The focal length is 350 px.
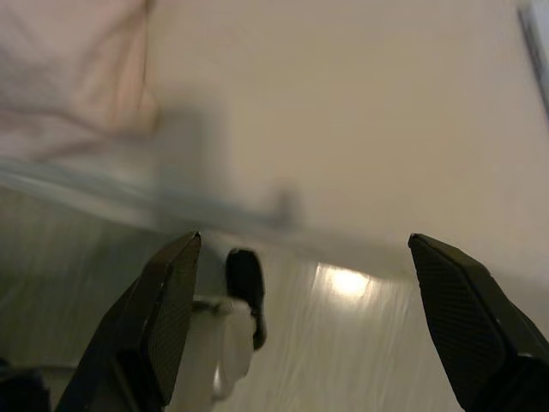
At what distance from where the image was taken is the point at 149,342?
0.221ft

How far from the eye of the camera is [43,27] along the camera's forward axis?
182mm

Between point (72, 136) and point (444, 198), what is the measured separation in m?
0.24

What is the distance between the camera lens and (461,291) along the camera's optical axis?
0.264ft

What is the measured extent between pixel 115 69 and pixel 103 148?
0.05m

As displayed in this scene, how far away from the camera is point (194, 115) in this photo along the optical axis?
0.26m

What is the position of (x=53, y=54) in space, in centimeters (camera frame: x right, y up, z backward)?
(-11.9, 8.0, -18.7)

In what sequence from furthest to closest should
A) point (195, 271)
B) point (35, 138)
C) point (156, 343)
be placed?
point (35, 138) > point (195, 271) > point (156, 343)

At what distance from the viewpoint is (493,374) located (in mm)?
67

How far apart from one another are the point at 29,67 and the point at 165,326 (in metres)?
0.18

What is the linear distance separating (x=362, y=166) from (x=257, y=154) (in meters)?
0.08

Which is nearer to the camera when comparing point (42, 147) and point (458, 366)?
point (458, 366)

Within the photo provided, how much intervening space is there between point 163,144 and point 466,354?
23.0cm

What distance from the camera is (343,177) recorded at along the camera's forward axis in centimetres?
24.9

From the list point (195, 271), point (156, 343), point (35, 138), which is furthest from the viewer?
point (35, 138)

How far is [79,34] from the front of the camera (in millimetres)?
196

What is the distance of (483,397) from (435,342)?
0.02 m

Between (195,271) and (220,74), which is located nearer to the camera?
(195,271)

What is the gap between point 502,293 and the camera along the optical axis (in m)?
0.08

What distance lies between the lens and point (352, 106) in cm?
25.9

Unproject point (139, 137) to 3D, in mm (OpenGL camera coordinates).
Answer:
(-96, 45, -245)

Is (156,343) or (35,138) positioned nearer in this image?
(156,343)

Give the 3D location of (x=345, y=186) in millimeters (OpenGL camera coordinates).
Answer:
(50, 11, -248)
